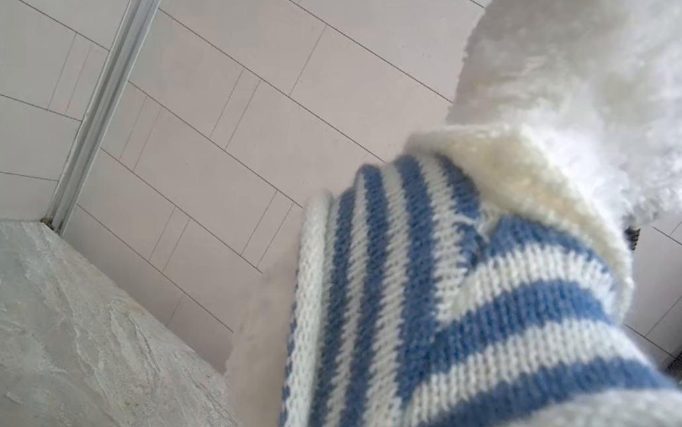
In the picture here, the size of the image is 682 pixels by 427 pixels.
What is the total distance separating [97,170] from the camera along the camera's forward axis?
2.834ft

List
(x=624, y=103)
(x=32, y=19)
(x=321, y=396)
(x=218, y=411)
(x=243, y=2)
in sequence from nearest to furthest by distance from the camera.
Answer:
(x=321, y=396), (x=624, y=103), (x=218, y=411), (x=32, y=19), (x=243, y=2)

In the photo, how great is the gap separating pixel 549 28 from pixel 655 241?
26.13 inches

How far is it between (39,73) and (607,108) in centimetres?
82.9

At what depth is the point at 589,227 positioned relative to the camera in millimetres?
113

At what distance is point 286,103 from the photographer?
802mm

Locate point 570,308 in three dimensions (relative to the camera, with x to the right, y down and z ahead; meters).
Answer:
(0.046, 0.019, 0.095)

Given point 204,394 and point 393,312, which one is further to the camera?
point 204,394

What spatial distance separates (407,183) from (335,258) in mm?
28

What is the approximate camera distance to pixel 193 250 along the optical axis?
823 mm

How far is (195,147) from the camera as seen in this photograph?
0.829 metres

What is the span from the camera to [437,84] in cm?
76.1

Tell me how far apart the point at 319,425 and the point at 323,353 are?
1.5cm

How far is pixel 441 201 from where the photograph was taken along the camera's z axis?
4.51 inches

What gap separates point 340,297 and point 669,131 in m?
0.113

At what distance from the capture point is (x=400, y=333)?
9.6cm

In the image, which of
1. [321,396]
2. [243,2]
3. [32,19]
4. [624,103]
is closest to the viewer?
[321,396]

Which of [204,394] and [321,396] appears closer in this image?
[321,396]

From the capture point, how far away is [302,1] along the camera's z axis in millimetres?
803

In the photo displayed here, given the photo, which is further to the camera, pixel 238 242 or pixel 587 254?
pixel 238 242

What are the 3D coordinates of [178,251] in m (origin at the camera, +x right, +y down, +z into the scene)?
(-0.320, 0.071, 0.829)

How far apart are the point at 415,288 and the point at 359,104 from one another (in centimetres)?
70.2

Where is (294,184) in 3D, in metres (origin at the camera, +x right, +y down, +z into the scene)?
(-0.089, -0.041, 0.795)
